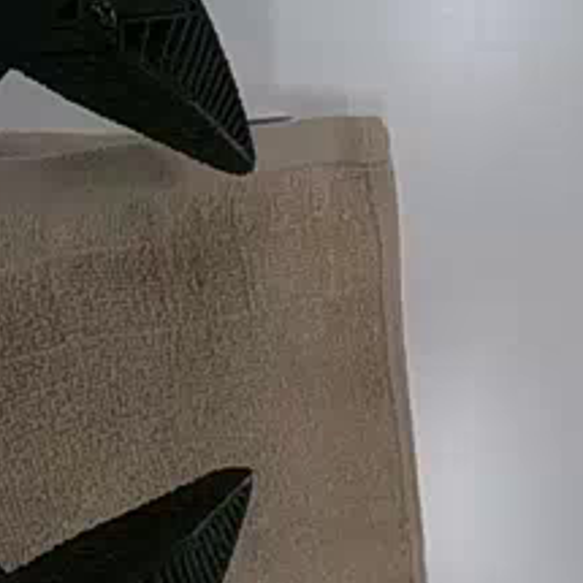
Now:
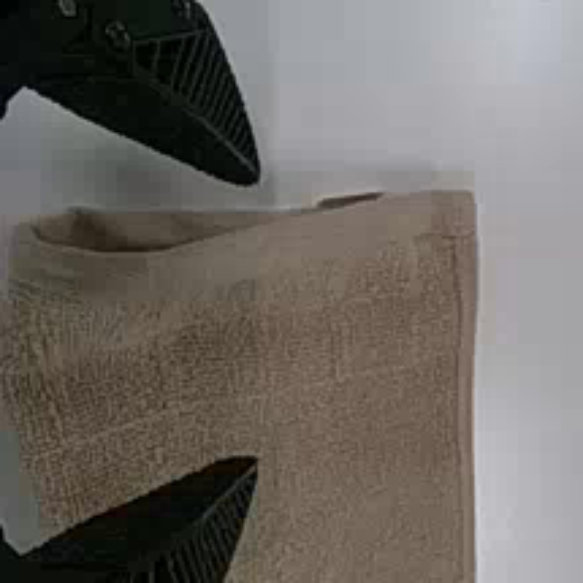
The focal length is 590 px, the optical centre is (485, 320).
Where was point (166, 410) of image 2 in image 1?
[66, 344]
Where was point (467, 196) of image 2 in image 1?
[378, 122]
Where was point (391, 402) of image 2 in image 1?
[314, 337]
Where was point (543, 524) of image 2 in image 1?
[490, 467]
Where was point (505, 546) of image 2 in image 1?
[451, 489]
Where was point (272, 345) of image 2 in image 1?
[178, 275]
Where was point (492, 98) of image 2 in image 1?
[397, 24]
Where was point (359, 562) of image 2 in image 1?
[294, 505]
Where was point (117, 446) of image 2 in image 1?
[12, 379]
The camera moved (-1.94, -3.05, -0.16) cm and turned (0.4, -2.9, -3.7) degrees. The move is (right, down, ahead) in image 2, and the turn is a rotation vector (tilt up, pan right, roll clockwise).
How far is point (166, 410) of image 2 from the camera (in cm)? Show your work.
Same point in image 1: (66, 344)
Lens distortion: small
With the camera's turn undone = (66, 344) rotated by (-0.4, 2.9, 3.7) degrees = (109, 322)
Parallax in y = 322 - 410 = -88 px
Pixels from centre = 322 - 320 = 2 px
Depth = (focal length * move down - pixels from centre * move ahead) / parallax = (590 * (-3.05) - 2 * (-0.16)) / (-88) = (-1799.5 - (-0.32)) / (-88) = -1799.18 / (-88) = 20.4 cm
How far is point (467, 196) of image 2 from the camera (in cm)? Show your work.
Same point in image 1: (378, 122)
Lens distortion: small
With the camera's turn undone = (378, 122) rotated by (-0.4, 2.9, 3.7) degrees = (421, 123)
Parallax in y = 123 - 196 = -73 px
Pixels from centre = 123 - 320 = -197 px
Depth = (focal length * move down - pixels from centre * move ahead) / parallax = (590 * (-3.05) - (-197) * (-0.16)) / (-73) = (-1799.5 - 31.52) / (-73) = -1831.02 / (-73) = 25.1 cm
